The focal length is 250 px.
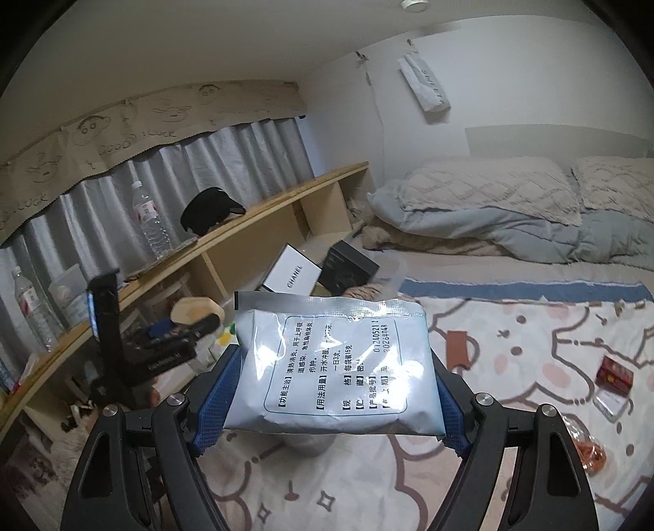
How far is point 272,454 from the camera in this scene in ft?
1.152

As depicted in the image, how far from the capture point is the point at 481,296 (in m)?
0.532

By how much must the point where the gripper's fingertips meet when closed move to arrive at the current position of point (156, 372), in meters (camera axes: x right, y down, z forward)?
(-0.160, 0.048, 0.053)

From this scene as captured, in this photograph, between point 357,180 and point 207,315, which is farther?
point 357,180

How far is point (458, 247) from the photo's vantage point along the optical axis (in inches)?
30.79

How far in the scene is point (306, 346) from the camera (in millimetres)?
101

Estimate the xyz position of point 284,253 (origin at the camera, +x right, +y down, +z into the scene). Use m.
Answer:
(-0.087, -0.054, 0.490)

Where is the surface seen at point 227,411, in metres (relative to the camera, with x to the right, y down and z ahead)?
(-0.040, 0.051, 0.084)

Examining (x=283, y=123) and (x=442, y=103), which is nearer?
(x=442, y=103)

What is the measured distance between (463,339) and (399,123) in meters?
1.102

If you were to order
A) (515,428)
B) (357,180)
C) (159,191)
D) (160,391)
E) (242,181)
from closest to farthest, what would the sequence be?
(515,428) < (160,391) < (159,191) < (242,181) < (357,180)

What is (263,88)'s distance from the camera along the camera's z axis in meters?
1.021

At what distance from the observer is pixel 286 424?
0.078 meters

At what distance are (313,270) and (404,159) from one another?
0.986 m

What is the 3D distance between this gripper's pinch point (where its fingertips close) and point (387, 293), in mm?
264

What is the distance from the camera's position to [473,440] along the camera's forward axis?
0.059m

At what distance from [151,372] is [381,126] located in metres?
1.368

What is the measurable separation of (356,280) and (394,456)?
328mm

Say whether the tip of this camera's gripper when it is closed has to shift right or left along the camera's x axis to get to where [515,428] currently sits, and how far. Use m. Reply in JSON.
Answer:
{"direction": "right", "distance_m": 0.061}

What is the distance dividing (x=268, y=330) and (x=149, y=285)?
56.2 centimetres

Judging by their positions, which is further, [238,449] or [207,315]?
[238,449]

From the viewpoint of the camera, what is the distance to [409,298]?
24.91 inches

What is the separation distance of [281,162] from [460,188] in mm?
878

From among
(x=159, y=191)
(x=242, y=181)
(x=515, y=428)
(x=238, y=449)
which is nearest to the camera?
(x=515, y=428)

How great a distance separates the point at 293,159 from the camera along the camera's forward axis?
4.157ft

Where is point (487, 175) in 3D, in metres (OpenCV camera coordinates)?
(0.571, -0.381, 0.717)

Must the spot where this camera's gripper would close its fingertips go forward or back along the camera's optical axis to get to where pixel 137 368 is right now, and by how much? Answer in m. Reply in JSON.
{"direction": "forward", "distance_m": 0.039}
